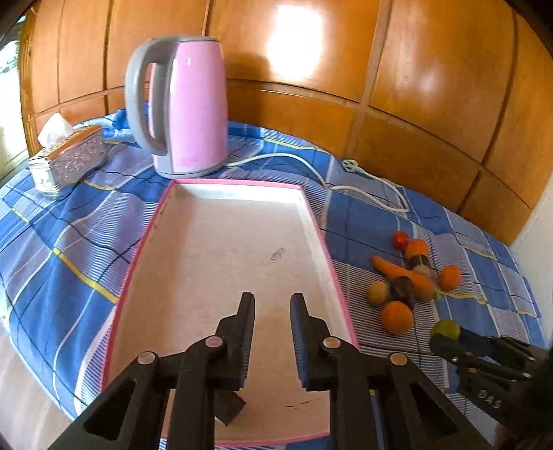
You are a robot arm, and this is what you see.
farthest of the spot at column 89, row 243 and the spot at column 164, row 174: spot at column 164, row 174
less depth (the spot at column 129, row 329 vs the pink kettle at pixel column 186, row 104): spot at column 129, row 329
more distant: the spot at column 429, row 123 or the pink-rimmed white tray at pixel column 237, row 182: spot at column 429, row 123
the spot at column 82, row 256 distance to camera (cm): 18.8
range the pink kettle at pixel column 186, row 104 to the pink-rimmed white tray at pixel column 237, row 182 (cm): 14.3
